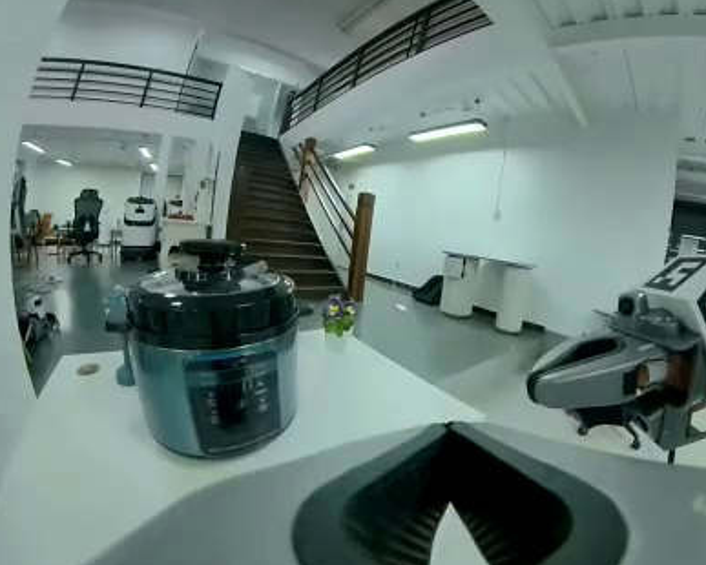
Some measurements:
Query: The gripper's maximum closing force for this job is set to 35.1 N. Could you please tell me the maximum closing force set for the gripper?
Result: 35.1 N
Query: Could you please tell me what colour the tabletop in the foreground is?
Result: White
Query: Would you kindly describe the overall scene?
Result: The photo shows a bright indoor space with white walls, a dark staircase and an upper level with railings. In the foreground, an electric cooker and a small pot of flowers stand on a table. Grey robot grippers are visible at the bottom and on the right.
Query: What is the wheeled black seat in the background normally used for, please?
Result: It is normally used for sitting on, for example while working at a desk.
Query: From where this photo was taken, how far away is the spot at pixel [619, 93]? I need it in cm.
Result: 148
